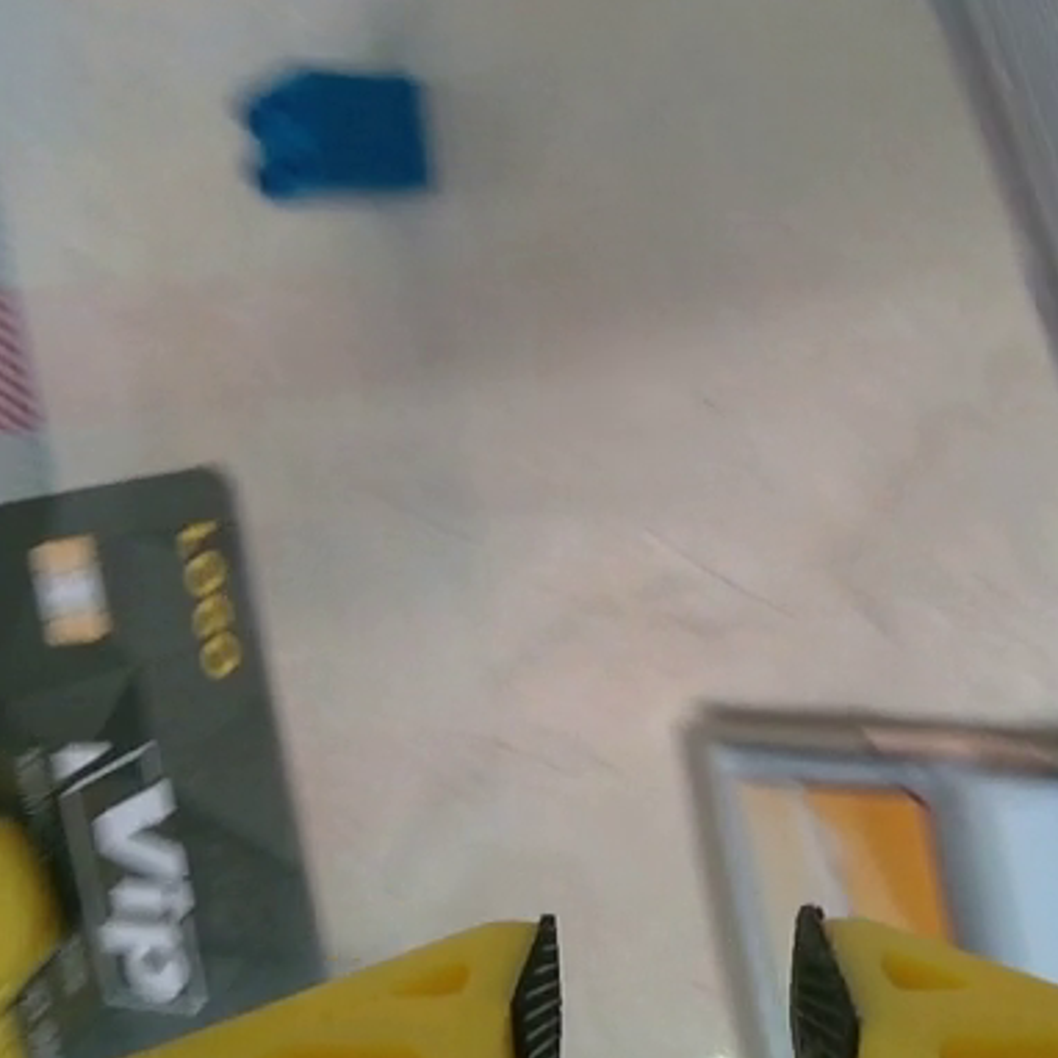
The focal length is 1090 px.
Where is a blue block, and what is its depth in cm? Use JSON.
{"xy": [339, 134], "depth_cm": 29.4}
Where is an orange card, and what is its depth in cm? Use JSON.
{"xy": [876, 854], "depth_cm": 24.9}
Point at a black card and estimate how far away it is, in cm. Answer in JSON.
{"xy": [131, 729], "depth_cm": 11.8}
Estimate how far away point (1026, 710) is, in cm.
21.6
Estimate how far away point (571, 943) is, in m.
0.350
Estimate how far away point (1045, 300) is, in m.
0.195
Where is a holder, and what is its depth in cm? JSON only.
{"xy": [1045, 746], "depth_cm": 21.4}
